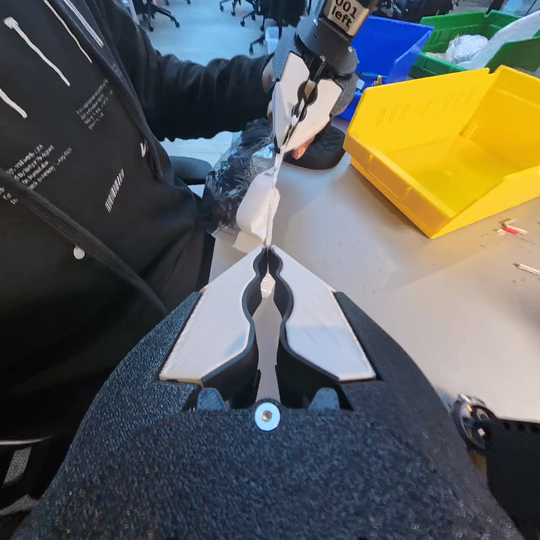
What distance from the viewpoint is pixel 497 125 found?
0.396 m

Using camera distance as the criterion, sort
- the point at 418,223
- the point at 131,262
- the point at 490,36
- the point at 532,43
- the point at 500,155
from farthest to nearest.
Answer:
the point at 490,36
the point at 532,43
the point at 500,155
the point at 418,223
the point at 131,262

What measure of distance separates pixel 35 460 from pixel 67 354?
353mm

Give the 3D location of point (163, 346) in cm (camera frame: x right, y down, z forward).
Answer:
(-3.4, 2.4, 7.2)

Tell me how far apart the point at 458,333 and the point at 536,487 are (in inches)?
5.25

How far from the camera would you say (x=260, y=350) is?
0.216m

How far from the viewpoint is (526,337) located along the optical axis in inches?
9.10

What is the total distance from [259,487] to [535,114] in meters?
0.592

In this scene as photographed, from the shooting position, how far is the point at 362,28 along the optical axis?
554 mm

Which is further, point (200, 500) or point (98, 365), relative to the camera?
point (98, 365)

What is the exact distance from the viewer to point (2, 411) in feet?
0.574

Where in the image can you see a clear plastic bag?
(231, 187)

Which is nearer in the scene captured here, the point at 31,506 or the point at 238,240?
the point at 238,240

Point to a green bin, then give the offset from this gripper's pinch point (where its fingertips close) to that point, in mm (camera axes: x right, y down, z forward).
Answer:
[467, 26], offset (538, -648, 464)

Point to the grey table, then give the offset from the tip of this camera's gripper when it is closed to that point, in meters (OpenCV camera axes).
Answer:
[380,277], offset (0.129, 0.023, 0.112)

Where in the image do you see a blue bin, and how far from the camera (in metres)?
(388, 44), 0.547 metres

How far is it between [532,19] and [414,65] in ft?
0.667

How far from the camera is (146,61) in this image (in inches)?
12.39

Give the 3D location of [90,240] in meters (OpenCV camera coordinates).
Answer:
(-0.123, -0.020, 0.156)

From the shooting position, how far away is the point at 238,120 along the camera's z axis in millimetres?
346

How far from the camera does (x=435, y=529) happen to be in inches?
1.48
